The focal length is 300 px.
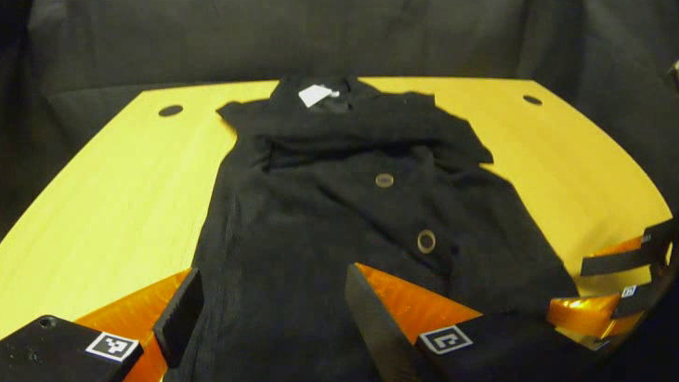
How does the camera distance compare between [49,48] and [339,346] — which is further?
[49,48]

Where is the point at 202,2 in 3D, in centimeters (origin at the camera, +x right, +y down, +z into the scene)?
(-29.9, -49.2, 48.9)

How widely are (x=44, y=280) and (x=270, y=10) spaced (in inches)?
27.35

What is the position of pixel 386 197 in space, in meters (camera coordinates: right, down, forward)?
(0.046, 0.008, 0.282)

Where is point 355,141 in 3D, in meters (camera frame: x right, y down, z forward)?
(0.019, -0.063, 0.335)

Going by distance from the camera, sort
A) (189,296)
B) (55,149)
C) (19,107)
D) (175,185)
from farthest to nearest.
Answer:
(55,149)
(19,107)
(175,185)
(189,296)

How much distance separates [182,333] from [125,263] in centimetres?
17.8

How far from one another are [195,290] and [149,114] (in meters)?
0.472

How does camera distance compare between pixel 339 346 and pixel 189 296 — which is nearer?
pixel 189 296

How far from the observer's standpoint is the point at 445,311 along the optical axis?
10.4 centimetres

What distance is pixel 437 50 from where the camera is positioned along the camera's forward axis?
606 mm

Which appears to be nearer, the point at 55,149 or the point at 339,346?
the point at 339,346

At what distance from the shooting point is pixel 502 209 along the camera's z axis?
10.29 inches

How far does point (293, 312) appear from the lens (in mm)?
204

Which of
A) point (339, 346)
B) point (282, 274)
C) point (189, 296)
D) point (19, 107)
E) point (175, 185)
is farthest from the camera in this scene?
point (19, 107)

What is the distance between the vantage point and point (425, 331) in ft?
0.302

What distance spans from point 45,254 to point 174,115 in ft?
1.155

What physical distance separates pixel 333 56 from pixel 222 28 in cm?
27.7

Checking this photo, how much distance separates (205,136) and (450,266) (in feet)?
1.212

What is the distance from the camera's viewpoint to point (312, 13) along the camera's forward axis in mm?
536

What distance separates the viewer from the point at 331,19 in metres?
0.549

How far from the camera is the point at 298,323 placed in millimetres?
197

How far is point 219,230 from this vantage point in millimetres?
258
